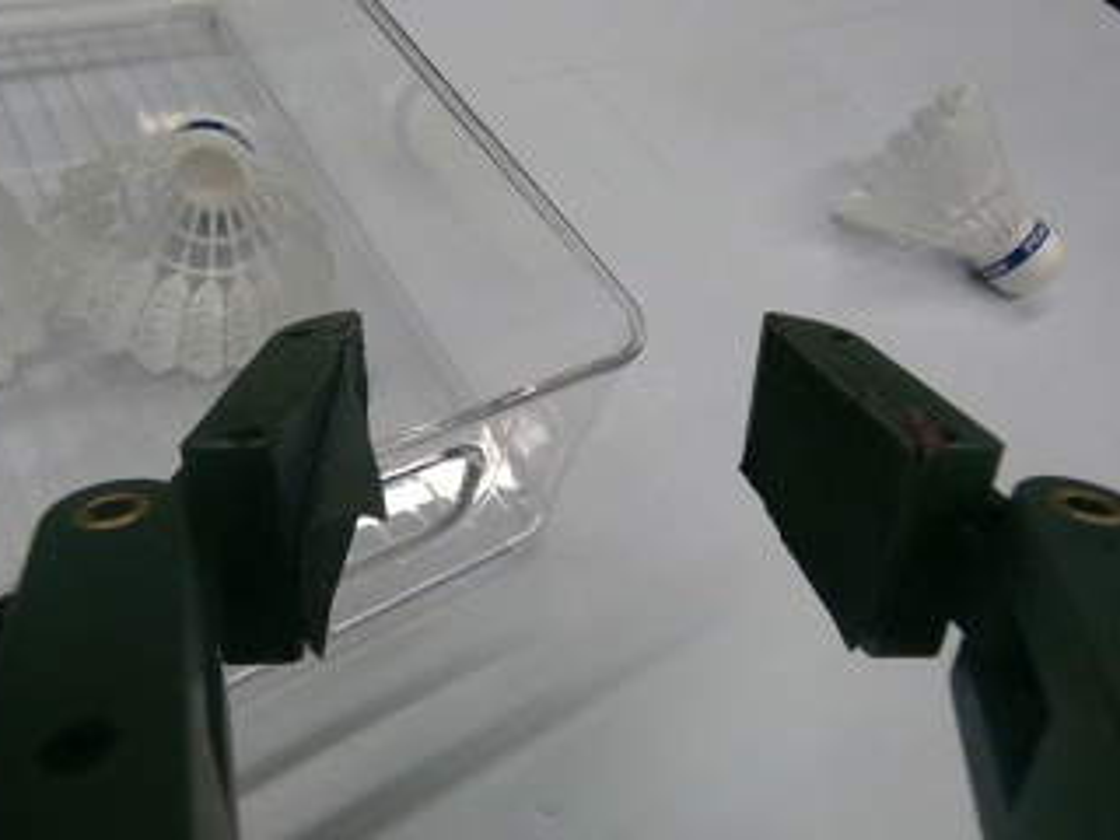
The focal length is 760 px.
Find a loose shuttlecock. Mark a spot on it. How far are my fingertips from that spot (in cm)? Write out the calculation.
Where the fingertips would meet: at (556, 388), depth ≈ 10.8 cm
Loose shuttlecock: at (960, 187), depth ≈ 26.2 cm
Ahead = object depth − fingertip depth = 26.2 − 10.8 = 15.4 cm
Right of the fingertips ≈ 14.7 cm
Down from the fingertips ≈ -7.7 cm
Total distance = √(ahead² + right² + down²) = √(15.4² + 14.7² + (-7.7)²) = 22.6 cm
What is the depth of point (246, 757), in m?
0.15
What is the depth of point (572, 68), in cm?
32.4
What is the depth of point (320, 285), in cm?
21.7
